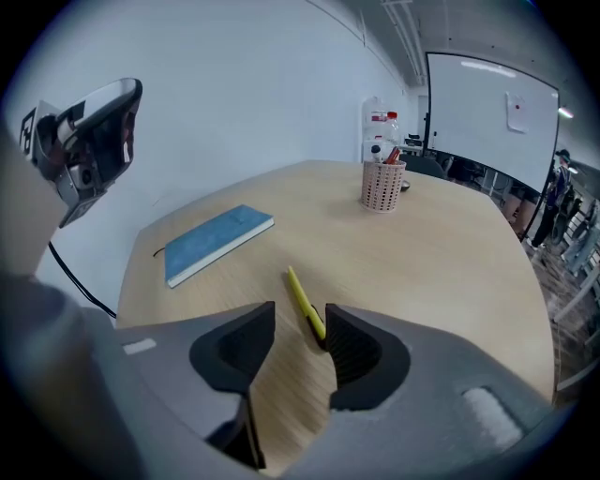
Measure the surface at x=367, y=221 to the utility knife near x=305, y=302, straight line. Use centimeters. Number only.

19.0

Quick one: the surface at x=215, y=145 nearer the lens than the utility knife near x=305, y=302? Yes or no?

No

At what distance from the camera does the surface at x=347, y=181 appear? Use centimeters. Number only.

44.5

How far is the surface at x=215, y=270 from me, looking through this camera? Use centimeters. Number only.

19.0

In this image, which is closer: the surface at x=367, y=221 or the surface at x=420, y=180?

surface at x=367, y=221

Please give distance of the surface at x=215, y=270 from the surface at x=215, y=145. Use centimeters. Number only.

58.2

